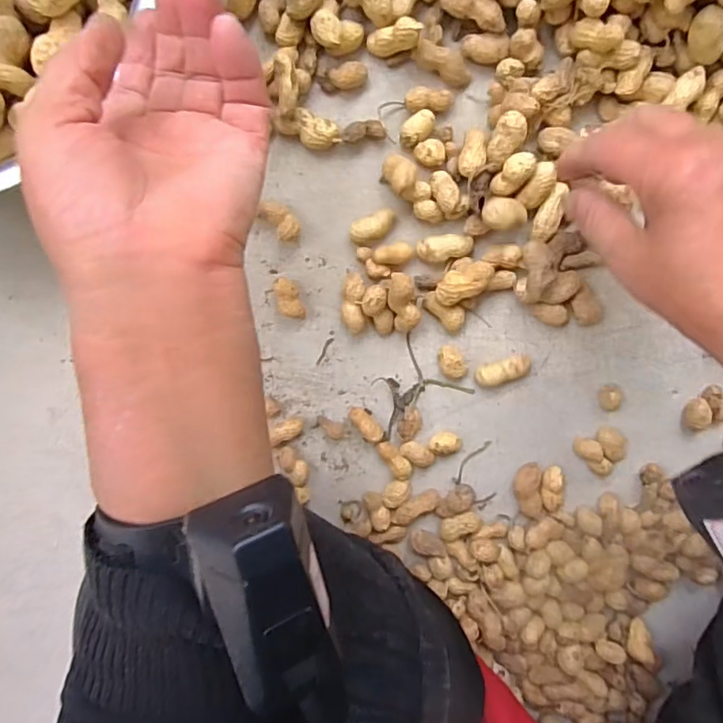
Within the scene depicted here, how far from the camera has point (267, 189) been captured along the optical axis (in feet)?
1.100

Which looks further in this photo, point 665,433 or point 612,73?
point 665,433

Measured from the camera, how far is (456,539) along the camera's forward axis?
37.1 cm

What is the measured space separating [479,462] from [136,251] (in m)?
0.276

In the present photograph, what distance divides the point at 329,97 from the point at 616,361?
248 mm

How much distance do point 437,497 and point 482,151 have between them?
220mm

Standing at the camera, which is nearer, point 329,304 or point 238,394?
point 238,394

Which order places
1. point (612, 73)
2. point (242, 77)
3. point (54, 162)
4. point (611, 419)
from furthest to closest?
point (611, 419)
point (612, 73)
point (242, 77)
point (54, 162)

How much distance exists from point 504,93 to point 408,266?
0.373ft

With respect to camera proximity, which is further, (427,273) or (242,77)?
(427,273)

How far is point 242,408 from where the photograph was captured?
18.6cm

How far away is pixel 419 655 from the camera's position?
0.285 metres

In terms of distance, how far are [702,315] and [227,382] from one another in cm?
18.2

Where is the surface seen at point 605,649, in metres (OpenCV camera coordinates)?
(0.169, 0.200, 0.389)

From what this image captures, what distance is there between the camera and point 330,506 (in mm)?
378

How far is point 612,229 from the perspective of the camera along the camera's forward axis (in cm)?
24.8

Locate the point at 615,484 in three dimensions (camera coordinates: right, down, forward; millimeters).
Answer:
(173, 83, 378)

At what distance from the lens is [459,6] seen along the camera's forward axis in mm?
305

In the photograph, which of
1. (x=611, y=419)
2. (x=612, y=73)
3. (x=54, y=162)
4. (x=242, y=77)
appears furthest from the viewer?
(x=611, y=419)

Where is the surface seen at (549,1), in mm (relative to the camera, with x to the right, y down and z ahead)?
(101, -194, 294)

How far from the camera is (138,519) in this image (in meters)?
0.178

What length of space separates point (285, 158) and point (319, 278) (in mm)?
76

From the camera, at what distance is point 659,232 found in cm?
22.0
